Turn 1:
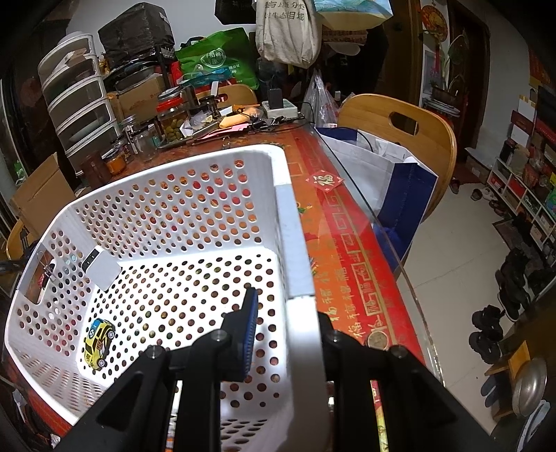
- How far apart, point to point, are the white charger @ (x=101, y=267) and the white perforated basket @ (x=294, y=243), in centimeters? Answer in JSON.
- {"estimate_cm": 27.1}
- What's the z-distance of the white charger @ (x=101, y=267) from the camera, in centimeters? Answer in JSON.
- {"estimate_cm": 21.6}
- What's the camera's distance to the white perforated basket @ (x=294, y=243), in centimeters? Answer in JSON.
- {"estimate_cm": 10.0}
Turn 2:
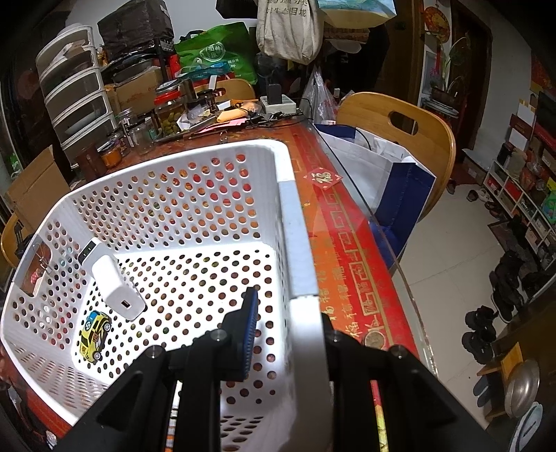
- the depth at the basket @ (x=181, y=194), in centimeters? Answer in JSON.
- {"estimate_cm": 20.8}
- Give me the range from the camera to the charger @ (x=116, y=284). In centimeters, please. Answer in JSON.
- {"estimate_cm": 16.5}
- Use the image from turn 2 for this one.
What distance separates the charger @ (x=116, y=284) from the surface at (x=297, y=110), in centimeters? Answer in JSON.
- {"estimate_cm": 66.9}
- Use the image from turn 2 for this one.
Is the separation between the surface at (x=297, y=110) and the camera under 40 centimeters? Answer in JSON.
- {"estimate": false}
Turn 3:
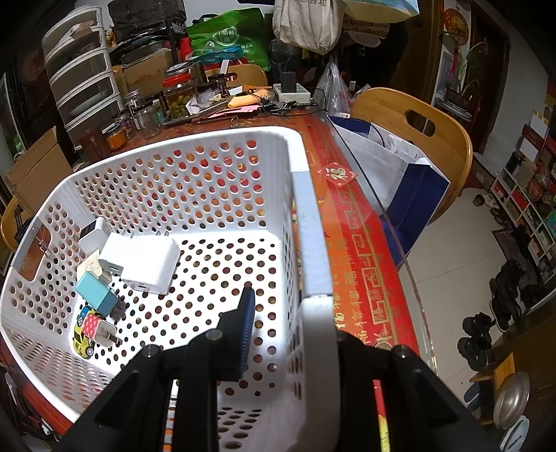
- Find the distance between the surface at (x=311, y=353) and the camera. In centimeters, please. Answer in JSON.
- {"estimate_cm": 6.6}
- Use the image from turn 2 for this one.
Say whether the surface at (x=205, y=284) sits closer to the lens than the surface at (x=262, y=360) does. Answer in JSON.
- {"estimate": false}
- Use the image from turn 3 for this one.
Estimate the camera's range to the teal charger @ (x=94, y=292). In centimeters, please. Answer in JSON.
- {"estimate_cm": 16.1}
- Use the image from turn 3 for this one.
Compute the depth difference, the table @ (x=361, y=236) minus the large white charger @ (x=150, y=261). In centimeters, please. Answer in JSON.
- {"estimate_cm": 5.3}
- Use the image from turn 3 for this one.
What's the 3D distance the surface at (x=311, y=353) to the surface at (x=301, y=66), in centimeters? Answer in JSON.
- {"estimate_cm": 117.9}
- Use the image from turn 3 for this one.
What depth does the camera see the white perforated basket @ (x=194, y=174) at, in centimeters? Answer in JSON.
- {"estimate_cm": 19.1}
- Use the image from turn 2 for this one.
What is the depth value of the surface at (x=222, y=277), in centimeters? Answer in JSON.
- {"estimate_cm": 22.2}
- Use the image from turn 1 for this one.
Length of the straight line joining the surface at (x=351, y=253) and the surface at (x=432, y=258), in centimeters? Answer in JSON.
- {"estimate_cm": 119.4}
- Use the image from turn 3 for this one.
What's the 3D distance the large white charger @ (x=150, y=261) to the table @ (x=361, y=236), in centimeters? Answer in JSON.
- {"estimate_cm": 24.3}
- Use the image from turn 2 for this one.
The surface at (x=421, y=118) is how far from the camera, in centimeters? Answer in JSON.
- {"estimate_cm": 36.9}
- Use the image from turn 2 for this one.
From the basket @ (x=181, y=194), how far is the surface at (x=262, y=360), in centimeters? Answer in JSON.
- {"estimate_cm": 18.1}
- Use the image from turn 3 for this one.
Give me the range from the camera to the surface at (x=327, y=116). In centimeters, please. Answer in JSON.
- {"estimate_cm": 49.0}
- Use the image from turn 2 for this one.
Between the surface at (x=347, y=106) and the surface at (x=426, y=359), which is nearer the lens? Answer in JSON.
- {"estimate": "surface at (x=426, y=359)"}
